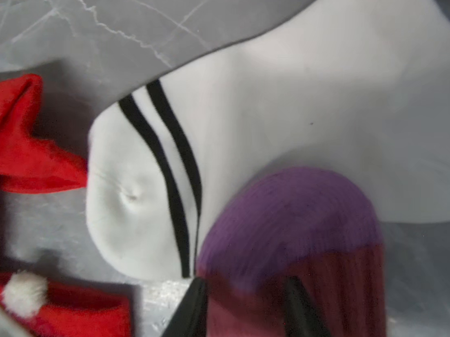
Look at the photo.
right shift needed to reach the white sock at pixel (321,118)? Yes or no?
yes
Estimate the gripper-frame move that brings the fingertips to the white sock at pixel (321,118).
3.3 cm to the right / 4.4 cm up / 4.1 cm forward
